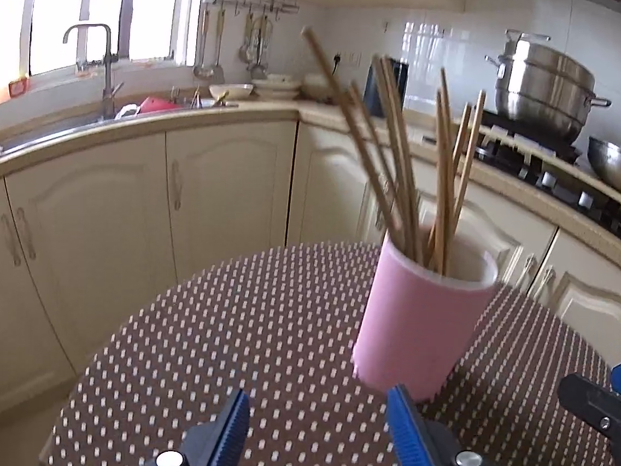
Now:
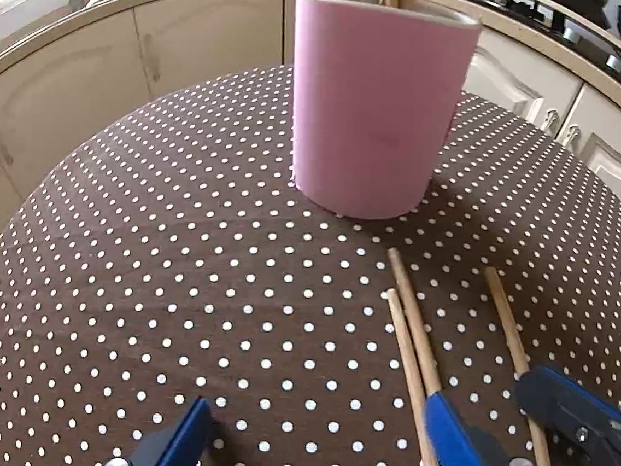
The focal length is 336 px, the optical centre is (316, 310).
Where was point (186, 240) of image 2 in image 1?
[287, 417]
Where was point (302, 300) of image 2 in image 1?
[376, 461]
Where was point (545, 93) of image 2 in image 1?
[525, 241]
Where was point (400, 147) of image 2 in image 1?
[439, 360]
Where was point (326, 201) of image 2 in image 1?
[378, 387]
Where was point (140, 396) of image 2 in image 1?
out of view
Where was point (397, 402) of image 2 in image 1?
out of view
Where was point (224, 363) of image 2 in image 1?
out of view
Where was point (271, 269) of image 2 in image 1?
[353, 441]
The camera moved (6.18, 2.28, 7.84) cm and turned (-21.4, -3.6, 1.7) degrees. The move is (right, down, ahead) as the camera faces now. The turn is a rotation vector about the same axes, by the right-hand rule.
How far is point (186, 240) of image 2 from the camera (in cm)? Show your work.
Match in image 1: (287, 417)
Lens distortion: too large to triangulate
Depth ≈ 16.0 cm
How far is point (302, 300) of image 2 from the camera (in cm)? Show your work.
Match in image 1: (376, 461)
Lens distortion: too large to triangulate
Depth ≈ 14.7 cm
